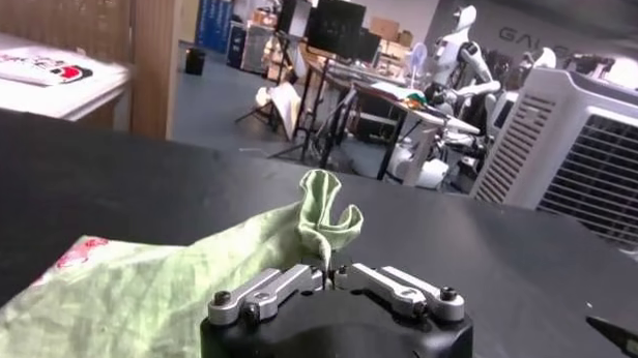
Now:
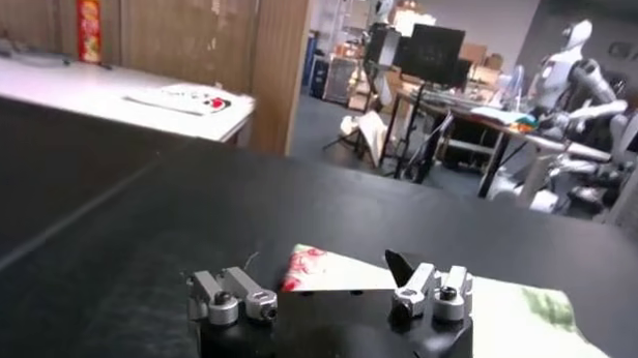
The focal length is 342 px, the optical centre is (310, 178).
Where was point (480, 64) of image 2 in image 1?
[392, 40]
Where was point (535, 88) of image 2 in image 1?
[431, 66]
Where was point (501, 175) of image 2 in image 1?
[403, 146]
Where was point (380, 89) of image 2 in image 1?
[294, 60]
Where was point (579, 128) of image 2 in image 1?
[466, 104]
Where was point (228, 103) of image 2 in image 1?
[88, 73]
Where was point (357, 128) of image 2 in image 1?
[271, 100]
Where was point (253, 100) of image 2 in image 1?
[125, 70]
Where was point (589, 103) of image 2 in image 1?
[475, 82]
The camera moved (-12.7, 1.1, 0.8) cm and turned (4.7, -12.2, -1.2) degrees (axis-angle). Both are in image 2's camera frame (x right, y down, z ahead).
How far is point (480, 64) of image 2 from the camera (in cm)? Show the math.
In image 1: (392, 40)
Lens distortion: small
Without the rotation = (392, 40) rotated by (-4.7, 12.2, 1.2) degrees = (473, 65)
Parallax in x = 473 - 480 = -7 px, too small to triangulate
Depth by eye ~ 631.9 cm
